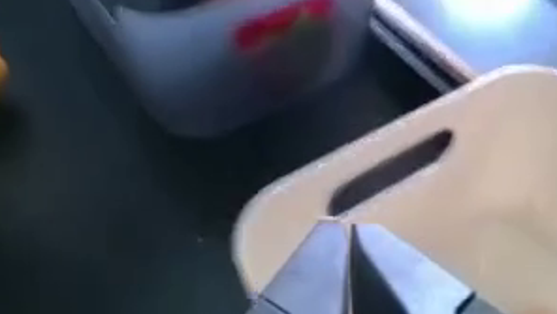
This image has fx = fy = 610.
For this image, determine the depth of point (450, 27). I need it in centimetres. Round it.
177 centimetres.
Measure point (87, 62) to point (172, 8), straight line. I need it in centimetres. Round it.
7 centimetres.
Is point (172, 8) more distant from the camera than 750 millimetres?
No.
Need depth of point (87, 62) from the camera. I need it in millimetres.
358 millimetres.
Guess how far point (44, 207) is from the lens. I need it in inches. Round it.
11 inches.
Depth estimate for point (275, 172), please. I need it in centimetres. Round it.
30 centimetres.
